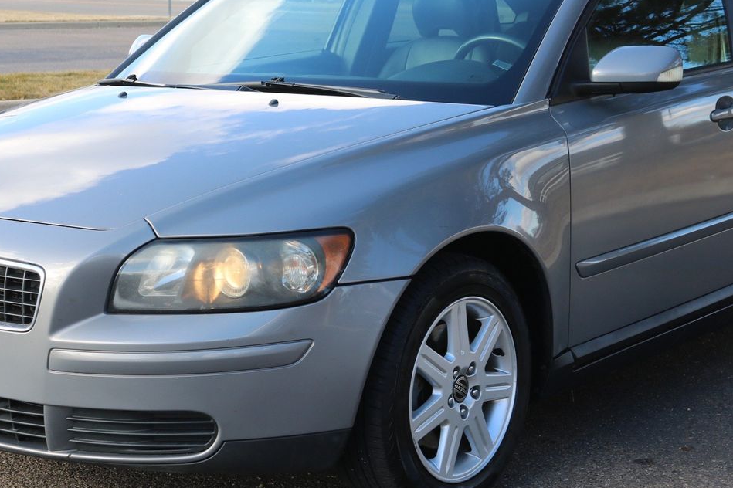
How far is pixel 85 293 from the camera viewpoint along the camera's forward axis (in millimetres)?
3001

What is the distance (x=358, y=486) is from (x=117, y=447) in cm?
64

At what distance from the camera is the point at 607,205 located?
3.82m

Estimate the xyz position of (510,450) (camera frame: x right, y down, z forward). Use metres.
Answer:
(0.41, 0.59, 3.63)

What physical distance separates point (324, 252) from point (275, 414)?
1.32 ft

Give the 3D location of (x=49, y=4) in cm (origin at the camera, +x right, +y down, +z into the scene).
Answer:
(-1162, -877, 4750)

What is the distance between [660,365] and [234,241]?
2.44 meters

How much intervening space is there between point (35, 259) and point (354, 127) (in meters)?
0.94

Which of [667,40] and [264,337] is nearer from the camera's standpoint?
[264,337]

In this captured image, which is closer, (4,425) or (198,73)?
(4,425)

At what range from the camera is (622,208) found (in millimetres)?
3872

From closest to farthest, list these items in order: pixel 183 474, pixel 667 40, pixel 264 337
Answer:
pixel 264 337 → pixel 183 474 → pixel 667 40

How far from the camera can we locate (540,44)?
3838mm

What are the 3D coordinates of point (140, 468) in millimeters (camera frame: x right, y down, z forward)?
(-555, 551, 3156)

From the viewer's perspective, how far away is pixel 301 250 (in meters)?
3.06

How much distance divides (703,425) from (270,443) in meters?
1.77

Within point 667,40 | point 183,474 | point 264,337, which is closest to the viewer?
point 264,337

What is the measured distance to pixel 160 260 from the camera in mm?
3018

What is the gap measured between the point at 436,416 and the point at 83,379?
94 cm

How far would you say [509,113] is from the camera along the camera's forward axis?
3.64 metres

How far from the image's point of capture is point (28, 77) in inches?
608

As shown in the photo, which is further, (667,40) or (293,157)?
(667,40)

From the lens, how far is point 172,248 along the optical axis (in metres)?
3.02
